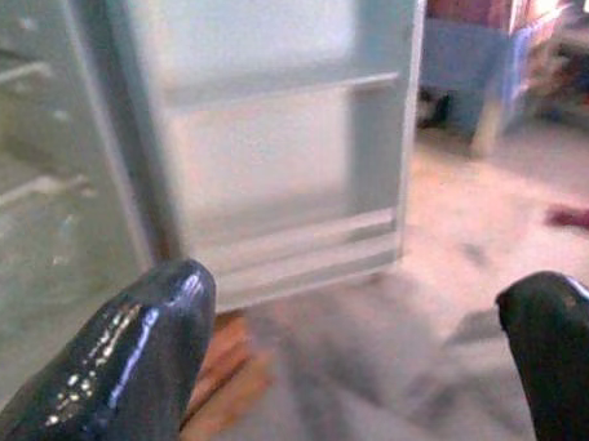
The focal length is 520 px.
A string stretched from the spot at (401, 383) to the spot at (568, 337) would measure 99.2 cm.
Measured from the camera, the spot at (137, 123) is 72.7 cm away.
The real-world distance between the spot at (344, 366) and the spot at (235, 330) is approximately 25.2 cm.
The spot at (114, 172) is at a depth of 75.8 cm.
The camera is separated from the spot at (568, 337) by 7.7 cm.
